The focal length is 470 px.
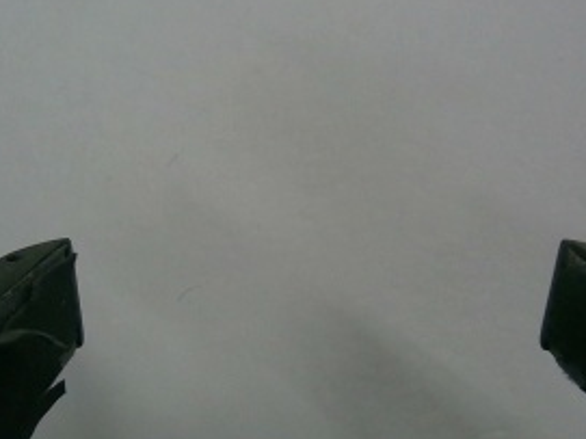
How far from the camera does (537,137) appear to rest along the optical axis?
6.87 inches

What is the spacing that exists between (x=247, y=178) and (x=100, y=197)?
0.054 metres

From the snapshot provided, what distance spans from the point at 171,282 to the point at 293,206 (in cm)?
4.9

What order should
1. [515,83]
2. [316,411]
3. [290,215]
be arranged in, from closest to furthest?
1. [316,411]
2. [290,215]
3. [515,83]

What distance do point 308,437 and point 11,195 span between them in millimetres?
135

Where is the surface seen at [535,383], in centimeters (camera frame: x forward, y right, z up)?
(14.0, 7.1, -4.8)

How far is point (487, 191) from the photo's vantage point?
166 millimetres

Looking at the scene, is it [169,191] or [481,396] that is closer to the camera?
[481,396]

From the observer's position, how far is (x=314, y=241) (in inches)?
6.29

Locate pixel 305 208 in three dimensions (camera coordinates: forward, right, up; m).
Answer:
(0.164, 0.004, 0.004)

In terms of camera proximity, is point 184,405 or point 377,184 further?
point 377,184

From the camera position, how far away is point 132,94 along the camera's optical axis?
0.186m

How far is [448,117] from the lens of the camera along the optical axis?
179 mm

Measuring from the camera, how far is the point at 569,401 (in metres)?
0.138

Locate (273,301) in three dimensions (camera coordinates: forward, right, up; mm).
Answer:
(151, -7, -27)

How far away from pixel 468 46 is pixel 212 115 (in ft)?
0.344

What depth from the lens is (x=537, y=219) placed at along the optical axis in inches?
6.36

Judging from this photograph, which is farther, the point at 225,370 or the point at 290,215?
the point at 290,215

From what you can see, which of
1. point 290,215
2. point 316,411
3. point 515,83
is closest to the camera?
point 316,411

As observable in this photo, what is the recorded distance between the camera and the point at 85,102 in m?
0.185

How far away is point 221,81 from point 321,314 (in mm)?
101

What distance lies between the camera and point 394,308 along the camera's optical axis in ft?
0.492

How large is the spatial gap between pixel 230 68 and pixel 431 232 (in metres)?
0.102
